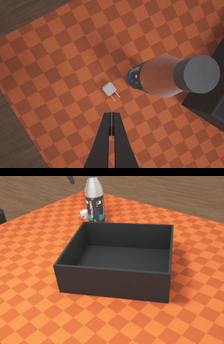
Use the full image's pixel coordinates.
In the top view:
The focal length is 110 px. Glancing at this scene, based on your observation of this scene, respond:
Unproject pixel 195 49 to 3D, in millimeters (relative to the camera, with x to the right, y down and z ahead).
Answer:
(202, -83, 256)

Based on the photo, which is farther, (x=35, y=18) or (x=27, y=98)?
(x=35, y=18)

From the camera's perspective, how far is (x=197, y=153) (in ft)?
0.879

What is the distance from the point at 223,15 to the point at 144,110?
299 millimetres

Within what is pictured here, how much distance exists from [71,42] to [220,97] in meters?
0.312

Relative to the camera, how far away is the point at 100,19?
240mm

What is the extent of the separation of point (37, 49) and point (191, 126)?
0.407m

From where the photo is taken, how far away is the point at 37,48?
0.769 feet

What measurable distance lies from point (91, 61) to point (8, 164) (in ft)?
4.514

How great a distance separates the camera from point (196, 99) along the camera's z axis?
22.8cm

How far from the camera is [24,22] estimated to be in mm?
909

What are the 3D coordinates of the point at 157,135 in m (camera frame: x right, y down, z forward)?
(0.113, 0.125, 0.260)

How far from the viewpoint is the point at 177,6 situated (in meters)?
0.249

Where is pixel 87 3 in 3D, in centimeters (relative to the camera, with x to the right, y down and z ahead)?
(-5.6, -18.0, 23.7)

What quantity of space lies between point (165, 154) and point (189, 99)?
146 millimetres

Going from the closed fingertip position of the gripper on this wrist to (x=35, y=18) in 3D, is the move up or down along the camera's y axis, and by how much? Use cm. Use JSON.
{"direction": "up", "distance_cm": 60.9}

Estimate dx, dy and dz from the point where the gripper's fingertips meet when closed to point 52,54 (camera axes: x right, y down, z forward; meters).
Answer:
(-0.134, -0.105, 0.111)

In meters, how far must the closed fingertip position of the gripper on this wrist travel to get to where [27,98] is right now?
0.221

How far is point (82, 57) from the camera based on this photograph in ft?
0.791

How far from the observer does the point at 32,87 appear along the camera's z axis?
23.7 centimetres

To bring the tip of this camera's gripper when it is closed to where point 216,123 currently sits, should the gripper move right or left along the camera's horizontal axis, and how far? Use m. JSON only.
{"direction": "right", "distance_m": 0.225}

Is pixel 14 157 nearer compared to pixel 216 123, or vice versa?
pixel 216 123

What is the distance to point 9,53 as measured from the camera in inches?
9.10

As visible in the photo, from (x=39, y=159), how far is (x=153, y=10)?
1.355m

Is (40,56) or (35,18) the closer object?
(40,56)
